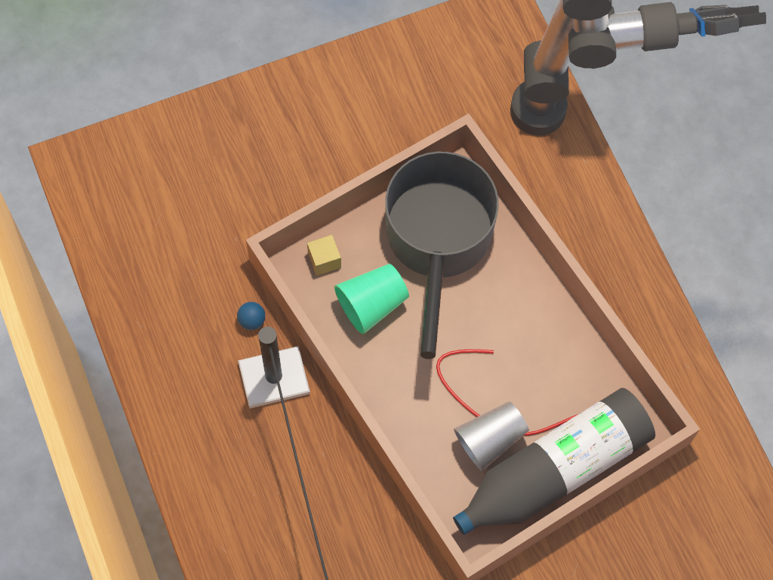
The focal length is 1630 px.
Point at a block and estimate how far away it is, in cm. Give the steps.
Position in the image: (324, 254)
Edges: (319, 238), (329, 271)
Span in pixels = √((329 − 319)² + (271 − 238)²) = 34 px
Physical span ≈ 5.2 cm
Distance from the camera = focal length × physical span / span in pixels = 1630 × 5.2 / 34 = 249.3 cm
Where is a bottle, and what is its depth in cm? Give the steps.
Position in the image: (559, 462)
Edges: (458, 526), (644, 408)
Span in pixels = √((644 − 458)² + (526 − 408)²) = 220 px
Physical span ≈ 31.5 cm
Distance from the camera = focal length × physical span / span in pixels = 1630 × 31.5 / 220 = 233.4 cm
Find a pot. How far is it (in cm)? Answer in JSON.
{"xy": [439, 223], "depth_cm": 251.5}
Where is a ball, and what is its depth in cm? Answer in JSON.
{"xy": [250, 316], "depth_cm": 241.8}
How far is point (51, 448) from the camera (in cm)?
197.1
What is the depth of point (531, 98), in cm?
248.0
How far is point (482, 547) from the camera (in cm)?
233.3
